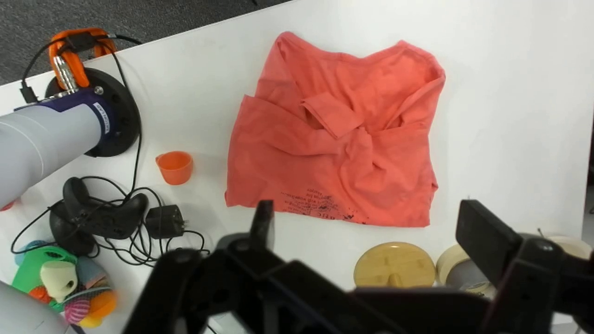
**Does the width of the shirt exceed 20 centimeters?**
Yes

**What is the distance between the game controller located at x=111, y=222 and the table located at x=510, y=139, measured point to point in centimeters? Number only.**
73.5

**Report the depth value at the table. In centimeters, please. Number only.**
57.9

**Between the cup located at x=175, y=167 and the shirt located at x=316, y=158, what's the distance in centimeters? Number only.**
25.5

